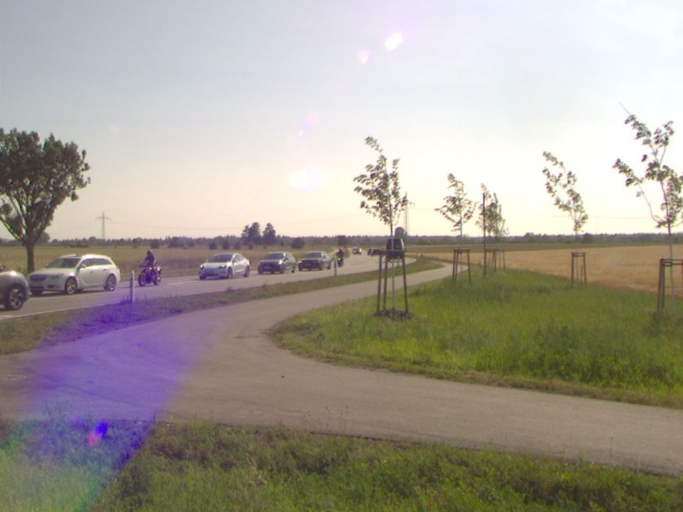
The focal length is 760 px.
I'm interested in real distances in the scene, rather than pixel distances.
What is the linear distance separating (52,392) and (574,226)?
1332 inches

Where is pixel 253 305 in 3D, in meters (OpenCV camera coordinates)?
(-2.91, 1.57, 24.67)

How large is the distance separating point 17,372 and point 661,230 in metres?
19.9

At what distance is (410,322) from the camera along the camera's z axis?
69.5 ft

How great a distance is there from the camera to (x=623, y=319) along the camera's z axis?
23.4 m

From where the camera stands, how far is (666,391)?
11123 mm

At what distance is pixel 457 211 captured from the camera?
34591 millimetres

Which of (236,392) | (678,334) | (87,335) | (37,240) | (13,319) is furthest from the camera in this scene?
(37,240)

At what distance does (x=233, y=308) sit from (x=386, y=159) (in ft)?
21.0

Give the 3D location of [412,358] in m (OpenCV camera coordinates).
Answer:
(1.10, 1.62, 12.93)

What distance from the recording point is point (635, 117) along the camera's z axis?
2425cm

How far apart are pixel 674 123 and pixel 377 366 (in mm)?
14716

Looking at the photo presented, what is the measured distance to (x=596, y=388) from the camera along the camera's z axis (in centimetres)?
1101

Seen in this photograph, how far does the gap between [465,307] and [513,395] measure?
1570 centimetres

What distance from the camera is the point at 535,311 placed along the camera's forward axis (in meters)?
25.1

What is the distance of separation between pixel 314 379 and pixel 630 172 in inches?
649

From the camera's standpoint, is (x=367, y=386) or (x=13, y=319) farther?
(x=13, y=319)

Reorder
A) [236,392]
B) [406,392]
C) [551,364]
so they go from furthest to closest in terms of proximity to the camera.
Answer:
[551,364]
[406,392]
[236,392]

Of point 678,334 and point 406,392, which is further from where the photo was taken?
point 678,334

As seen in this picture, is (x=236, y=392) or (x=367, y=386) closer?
(x=236, y=392)

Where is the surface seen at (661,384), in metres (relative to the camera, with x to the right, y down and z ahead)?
(4.33, 1.71, 11.61)

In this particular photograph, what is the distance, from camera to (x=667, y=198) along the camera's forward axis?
78.2 feet

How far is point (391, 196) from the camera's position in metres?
22.0
